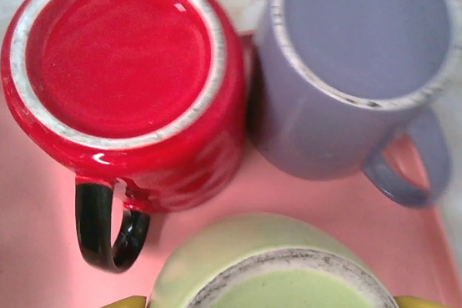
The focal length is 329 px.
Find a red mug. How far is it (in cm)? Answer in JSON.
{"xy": [123, 72], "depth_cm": 10.8}
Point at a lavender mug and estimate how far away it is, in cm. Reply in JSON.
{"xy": [356, 63], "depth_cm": 11.6}
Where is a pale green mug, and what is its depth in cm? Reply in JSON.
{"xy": [248, 247], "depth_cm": 7.1}
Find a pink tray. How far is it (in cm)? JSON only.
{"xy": [47, 264], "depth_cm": 17.5}
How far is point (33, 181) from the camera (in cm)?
18.1
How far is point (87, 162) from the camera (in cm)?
10.4
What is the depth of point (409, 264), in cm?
19.3
